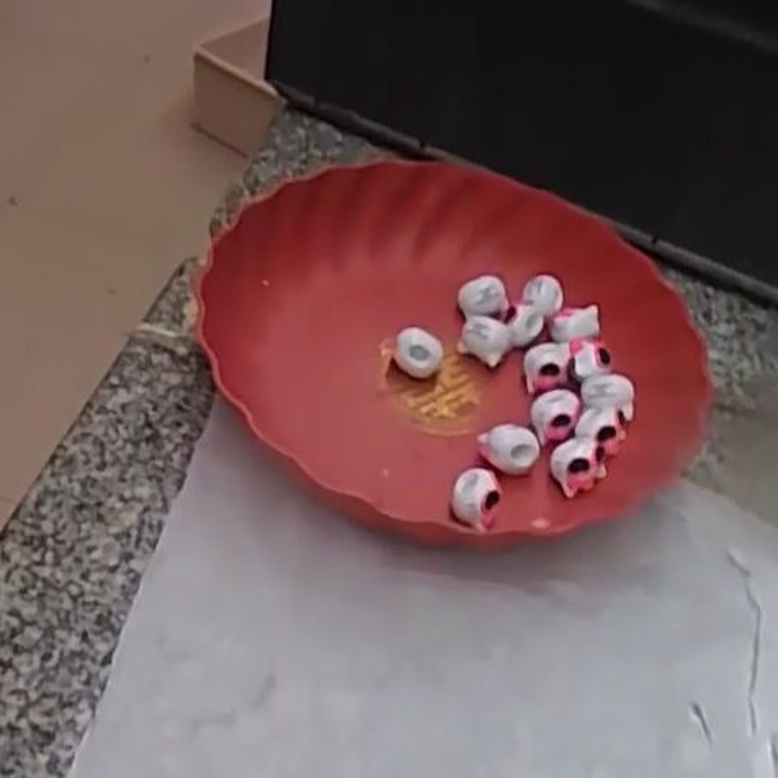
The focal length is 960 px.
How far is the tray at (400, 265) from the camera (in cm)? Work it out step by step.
Edges: (201, 343), (704, 343)
Actual span ≈ 25.5 cm
Span in the image = 704 − 201 = 503 px
Distance = focal length × actual span ÷ span in the image = 960 × 25.5 ÷ 503 = 48.7 cm
